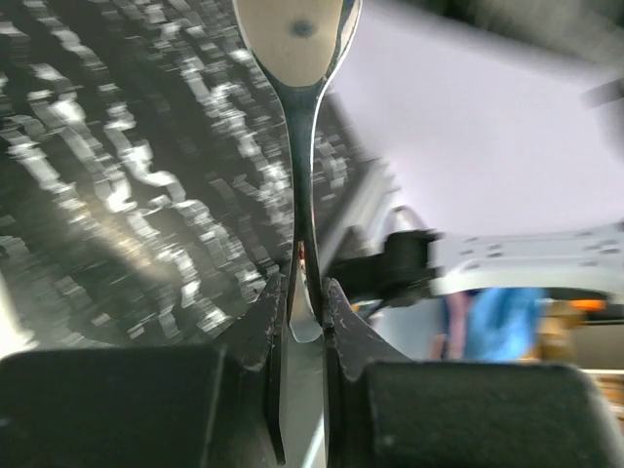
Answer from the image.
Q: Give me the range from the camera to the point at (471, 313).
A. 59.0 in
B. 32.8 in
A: B.
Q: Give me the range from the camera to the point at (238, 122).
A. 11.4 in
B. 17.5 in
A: B.
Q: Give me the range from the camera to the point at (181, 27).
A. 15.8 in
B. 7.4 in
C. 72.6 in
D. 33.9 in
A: A.
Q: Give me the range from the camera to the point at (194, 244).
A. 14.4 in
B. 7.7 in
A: A.
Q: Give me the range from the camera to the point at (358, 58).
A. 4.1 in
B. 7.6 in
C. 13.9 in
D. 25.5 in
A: D.
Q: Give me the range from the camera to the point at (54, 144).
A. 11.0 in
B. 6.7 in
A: A.
